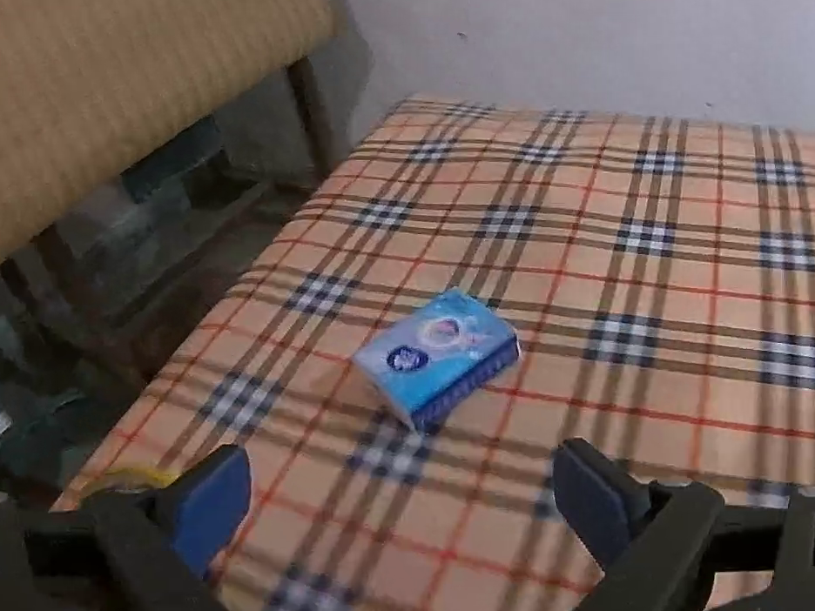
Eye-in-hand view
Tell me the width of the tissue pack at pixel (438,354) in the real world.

~0.073 m

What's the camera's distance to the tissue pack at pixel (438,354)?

~0.321 m

